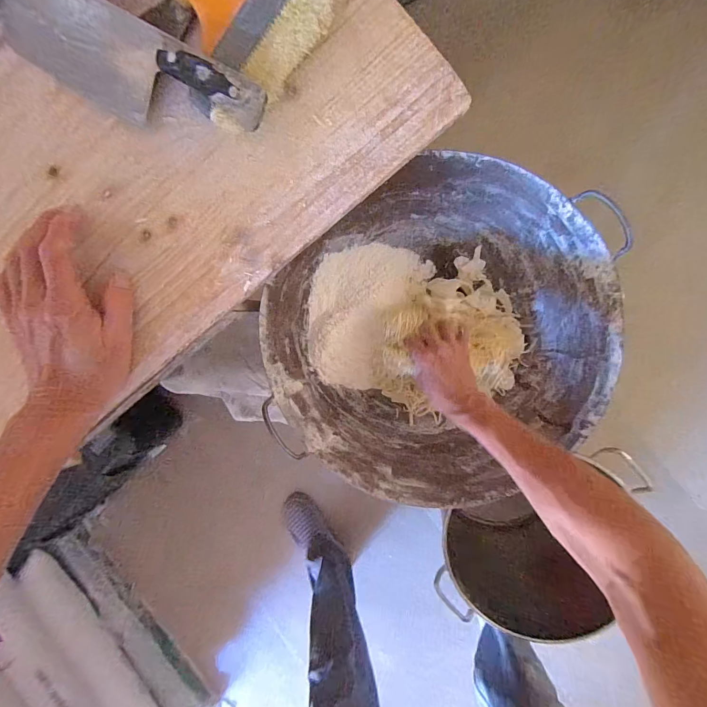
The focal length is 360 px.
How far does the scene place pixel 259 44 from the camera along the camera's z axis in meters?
0.266

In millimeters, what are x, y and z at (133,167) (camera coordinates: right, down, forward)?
(-194, -166, 314)

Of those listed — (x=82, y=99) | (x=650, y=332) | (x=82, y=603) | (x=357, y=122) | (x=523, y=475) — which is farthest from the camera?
(x=650, y=332)

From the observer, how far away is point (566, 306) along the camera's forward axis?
56.1 cm

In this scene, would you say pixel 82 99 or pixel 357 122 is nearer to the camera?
pixel 357 122

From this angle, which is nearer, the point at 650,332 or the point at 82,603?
the point at 82,603

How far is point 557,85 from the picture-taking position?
1.146m

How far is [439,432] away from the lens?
2.081 ft

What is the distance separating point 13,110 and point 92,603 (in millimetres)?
1297

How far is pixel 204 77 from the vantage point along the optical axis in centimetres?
26.4

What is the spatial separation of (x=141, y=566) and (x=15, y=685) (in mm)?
327

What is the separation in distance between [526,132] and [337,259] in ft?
3.751

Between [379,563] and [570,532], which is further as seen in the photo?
[379,563]

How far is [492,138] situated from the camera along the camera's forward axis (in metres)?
1.294

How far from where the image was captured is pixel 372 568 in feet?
3.739

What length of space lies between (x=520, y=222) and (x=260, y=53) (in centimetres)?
45.0

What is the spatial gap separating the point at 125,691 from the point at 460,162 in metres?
1.593

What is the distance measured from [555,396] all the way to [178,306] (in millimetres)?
545

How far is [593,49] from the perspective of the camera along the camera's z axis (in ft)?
3.603

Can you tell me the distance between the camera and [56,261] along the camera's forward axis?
28.6 centimetres

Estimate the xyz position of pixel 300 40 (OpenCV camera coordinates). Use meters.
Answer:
(-0.040, -0.239, 0.261)

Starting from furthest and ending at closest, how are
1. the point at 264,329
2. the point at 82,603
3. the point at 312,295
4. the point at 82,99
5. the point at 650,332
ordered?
1. the point at 650,332
2. the point at 82,603
3. the point at 312,295
4. the point at 264,329
5. the point at 82,99

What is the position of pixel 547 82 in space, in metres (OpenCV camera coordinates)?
(0.655, -0.916, 1.147)
